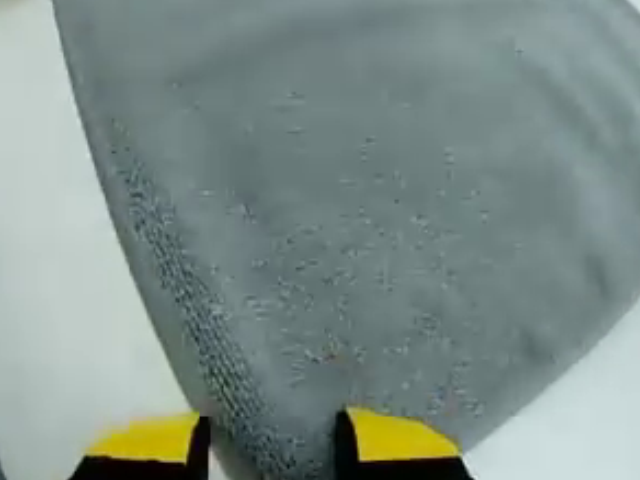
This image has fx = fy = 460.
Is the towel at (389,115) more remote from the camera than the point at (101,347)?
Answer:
yes
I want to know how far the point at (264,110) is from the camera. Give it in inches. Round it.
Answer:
7
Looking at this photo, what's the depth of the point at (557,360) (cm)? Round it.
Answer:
14
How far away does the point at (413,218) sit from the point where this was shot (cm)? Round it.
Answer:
16
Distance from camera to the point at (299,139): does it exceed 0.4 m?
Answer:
no
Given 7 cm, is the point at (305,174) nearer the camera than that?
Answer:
no
